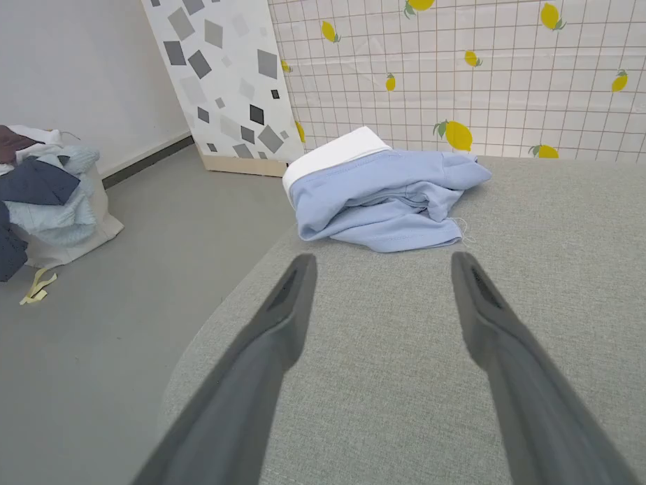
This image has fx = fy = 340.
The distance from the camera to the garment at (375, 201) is 38.9 cm.
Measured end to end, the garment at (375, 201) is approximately 19.0 cm.
